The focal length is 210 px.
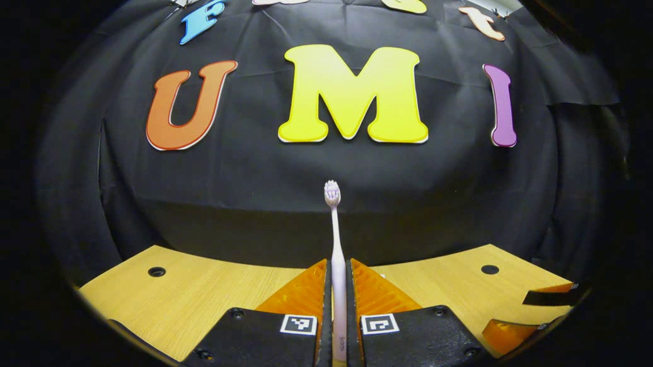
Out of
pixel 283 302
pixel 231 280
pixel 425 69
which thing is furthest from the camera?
pixel 425 69

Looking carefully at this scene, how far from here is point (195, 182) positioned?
1.374 feet

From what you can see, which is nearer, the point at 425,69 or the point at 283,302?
the point at 283,302

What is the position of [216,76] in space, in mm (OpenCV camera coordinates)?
(-311, -328, 420)

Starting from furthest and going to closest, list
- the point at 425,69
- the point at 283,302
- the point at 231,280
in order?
the point at 425,69, the point at 231,280, the point at 283,302

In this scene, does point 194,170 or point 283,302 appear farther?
point 194,170

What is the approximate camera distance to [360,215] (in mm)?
451

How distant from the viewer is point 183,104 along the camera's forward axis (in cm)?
41.3

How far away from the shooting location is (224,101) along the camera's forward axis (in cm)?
42.4

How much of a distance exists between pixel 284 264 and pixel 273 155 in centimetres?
30.1

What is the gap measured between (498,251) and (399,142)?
0.521 metres

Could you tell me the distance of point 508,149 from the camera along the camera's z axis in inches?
16.98

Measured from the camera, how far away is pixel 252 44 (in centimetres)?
42.3

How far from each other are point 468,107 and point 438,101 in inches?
4.18

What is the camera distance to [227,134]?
1.400 feet

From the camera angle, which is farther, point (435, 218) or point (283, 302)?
point (435, 218)

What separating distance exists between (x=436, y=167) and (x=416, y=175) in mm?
63

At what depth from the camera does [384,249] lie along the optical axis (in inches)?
18.42

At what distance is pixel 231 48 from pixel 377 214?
0.674 m

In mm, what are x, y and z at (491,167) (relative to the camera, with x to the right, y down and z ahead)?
(481, -49, 445)

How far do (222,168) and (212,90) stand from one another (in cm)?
24.3

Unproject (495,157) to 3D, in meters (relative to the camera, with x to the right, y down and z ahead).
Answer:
(0.497, -0.084, 0.439)

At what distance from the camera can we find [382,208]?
0.451 m
